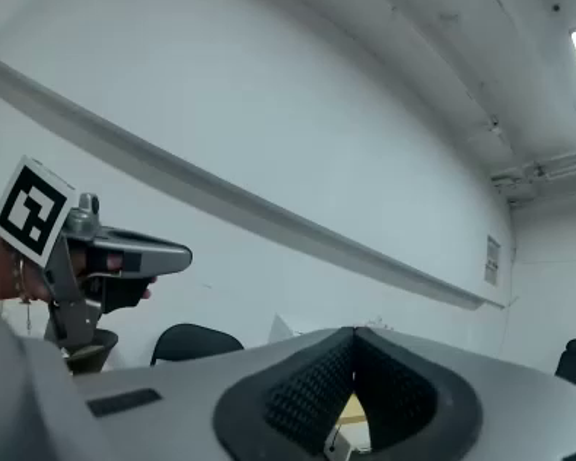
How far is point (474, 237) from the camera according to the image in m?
1.722

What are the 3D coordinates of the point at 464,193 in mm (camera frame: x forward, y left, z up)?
(1749, -1777, 392)

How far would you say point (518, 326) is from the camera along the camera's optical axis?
64.97 inches

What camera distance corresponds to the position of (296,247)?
4.326ft

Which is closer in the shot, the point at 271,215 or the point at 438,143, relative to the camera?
the point at 271,215

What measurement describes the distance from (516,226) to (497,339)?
1697mm

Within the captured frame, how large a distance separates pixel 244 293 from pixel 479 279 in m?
2.223

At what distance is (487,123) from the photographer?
145.1cm

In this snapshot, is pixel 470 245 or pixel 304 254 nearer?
pixel 304 254

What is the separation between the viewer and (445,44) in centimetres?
120.8

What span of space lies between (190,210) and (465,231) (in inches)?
89.83

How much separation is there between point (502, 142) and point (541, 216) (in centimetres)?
153.9

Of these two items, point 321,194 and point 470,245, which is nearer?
point 321,194

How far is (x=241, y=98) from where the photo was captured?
3.766ft

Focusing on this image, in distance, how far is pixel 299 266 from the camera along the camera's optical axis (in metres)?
1.309

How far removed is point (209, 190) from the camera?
47.75 inches

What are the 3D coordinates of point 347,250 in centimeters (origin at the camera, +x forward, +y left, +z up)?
(141.8, -38.9, -13.3)

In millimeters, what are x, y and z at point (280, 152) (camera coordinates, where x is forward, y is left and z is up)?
(1185, 51, 421)

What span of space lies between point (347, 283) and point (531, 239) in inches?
115.13

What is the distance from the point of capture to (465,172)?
1813 millimetres

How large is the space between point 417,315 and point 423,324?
121mm
